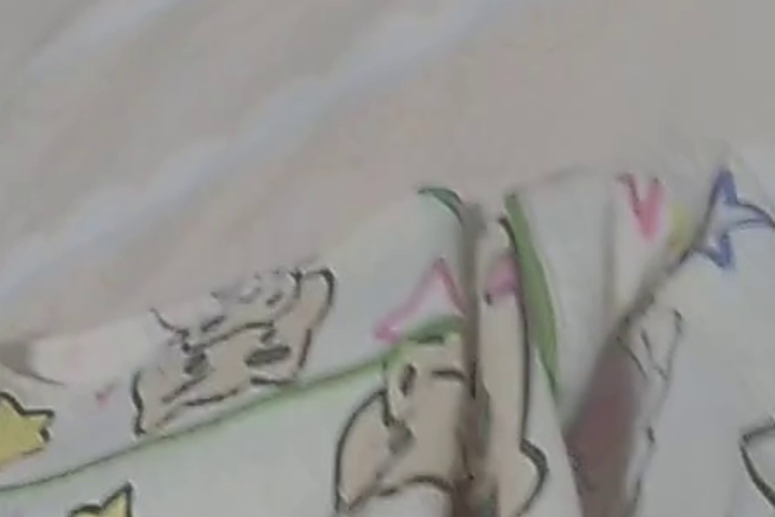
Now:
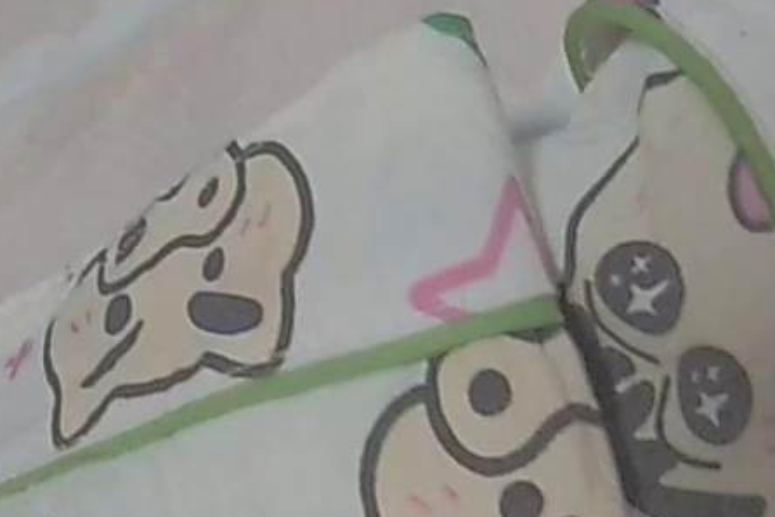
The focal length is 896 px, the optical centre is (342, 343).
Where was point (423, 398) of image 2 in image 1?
moved
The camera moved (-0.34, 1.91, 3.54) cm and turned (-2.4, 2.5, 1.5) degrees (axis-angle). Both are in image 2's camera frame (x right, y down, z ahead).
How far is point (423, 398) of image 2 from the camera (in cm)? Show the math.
Match in image 1: it moved, so can't triangulate
Estimated depth ≈ 9.3 cm
